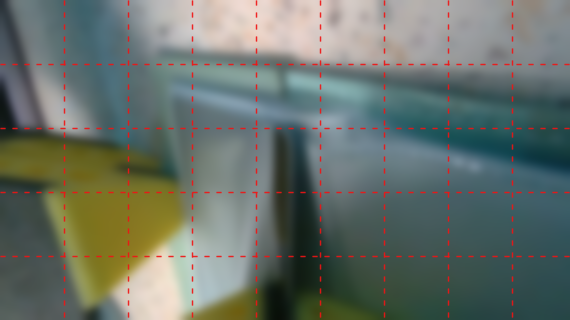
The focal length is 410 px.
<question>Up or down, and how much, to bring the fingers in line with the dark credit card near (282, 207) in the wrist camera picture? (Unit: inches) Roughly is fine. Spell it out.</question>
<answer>Up one inch</answer>
